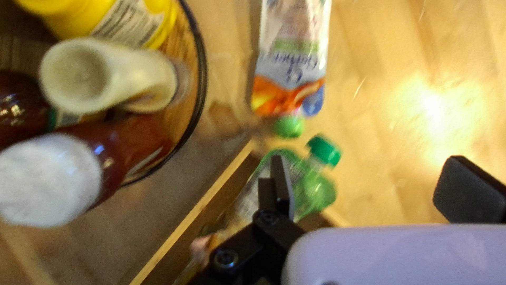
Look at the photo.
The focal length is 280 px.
I need to know which is nearer the camera, the green cap seen at x=325, y=151 or the yellow bottle seen at x=130, y=22. The closer one is the yellow bottle.
Please tell me how long the green cap seen at x=325, y=151 is. In centimetres, please. About 3 cm, I think.
